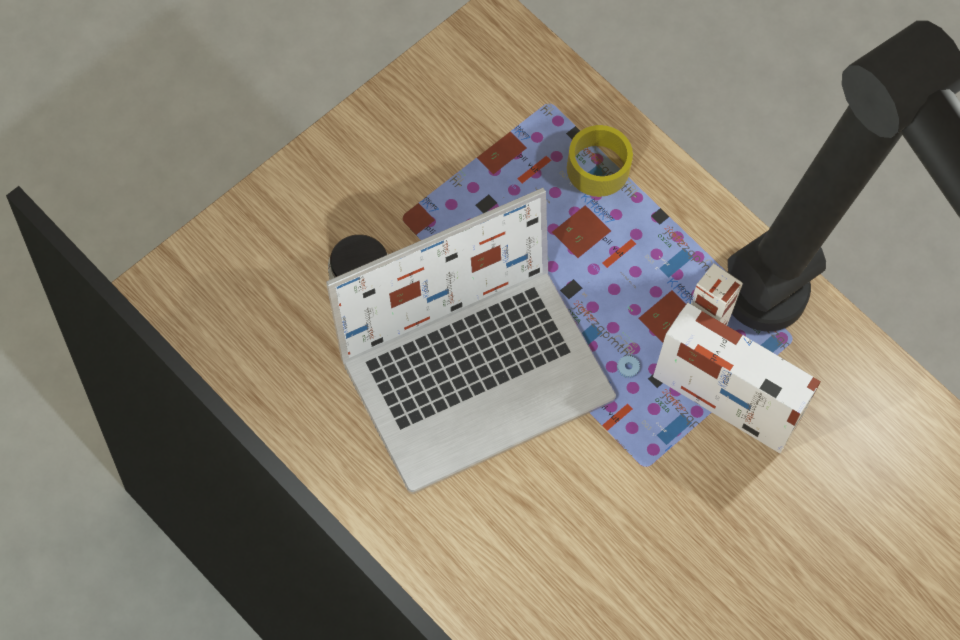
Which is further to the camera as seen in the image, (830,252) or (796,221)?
(830,252)

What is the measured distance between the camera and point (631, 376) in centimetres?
272.1

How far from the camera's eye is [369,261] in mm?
2646

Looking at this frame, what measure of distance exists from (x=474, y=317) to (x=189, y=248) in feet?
1.374

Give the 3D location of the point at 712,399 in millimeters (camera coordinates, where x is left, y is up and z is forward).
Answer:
(-317, -108, 2670)

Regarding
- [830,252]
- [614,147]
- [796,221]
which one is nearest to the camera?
[796,221]

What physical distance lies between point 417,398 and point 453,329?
0.378 ft

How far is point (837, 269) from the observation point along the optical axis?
11.918 feet

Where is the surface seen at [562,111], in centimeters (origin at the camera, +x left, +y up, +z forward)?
(-12.2, 30.8, 289.3)

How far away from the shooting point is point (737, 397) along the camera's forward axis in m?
2.618

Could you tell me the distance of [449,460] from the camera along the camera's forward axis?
2.653 meters

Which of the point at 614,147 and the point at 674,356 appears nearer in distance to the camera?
the point at 674,356

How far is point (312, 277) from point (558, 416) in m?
0.404

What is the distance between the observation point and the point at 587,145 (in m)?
2.862

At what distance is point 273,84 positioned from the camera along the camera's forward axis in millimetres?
3751

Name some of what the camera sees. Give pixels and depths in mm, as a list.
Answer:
- gear (631,362): 2724 mm

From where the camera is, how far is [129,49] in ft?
12.374

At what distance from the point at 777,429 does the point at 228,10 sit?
1.662 m
